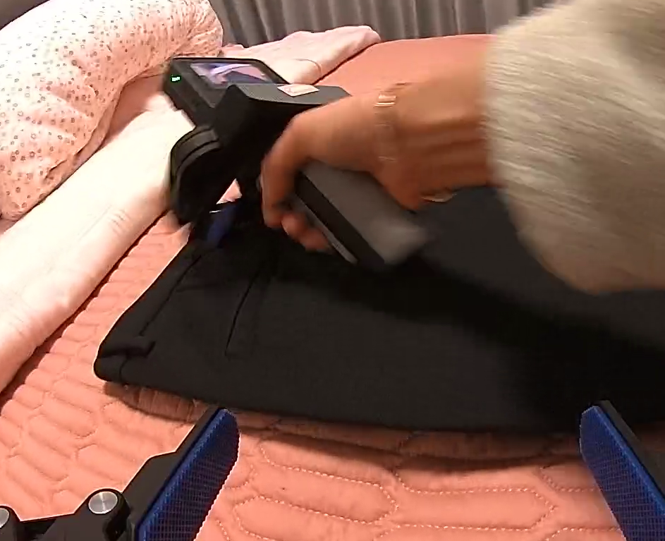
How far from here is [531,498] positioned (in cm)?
16.3

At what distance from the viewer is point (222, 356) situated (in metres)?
0.260

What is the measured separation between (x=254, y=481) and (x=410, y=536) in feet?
0.272

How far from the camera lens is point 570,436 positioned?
6.90 inches

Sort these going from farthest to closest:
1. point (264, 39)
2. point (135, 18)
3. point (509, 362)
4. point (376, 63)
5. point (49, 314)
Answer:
point (264, 39) > point (376, 63) > point (135, 18) > point (49, 314) > point (509, 362)

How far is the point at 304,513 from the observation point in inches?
7.17

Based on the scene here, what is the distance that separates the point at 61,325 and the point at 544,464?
1.350 ft

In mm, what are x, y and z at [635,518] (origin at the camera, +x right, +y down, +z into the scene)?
(62, 53, 65)

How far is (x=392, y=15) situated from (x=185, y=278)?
1.750m

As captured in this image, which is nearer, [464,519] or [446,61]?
[464,519]

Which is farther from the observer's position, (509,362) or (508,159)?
(509,362)

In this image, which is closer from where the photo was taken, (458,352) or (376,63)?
(458,352)

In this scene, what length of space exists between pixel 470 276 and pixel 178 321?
203mm

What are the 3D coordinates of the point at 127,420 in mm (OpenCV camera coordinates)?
(-139, 94, 253)

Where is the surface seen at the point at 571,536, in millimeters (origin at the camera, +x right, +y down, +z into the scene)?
(98, 115, 141)

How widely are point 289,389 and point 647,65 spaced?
21.4 centimetres

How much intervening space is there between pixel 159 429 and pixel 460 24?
1791mm

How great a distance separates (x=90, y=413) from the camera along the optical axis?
0.869ft

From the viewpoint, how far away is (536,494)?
0.535 feet

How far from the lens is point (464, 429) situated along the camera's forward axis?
18.4 cm

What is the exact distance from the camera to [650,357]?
0.597ft

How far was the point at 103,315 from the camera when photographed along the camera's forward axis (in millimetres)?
359

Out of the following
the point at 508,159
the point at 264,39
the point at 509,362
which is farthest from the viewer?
the point at 264,39
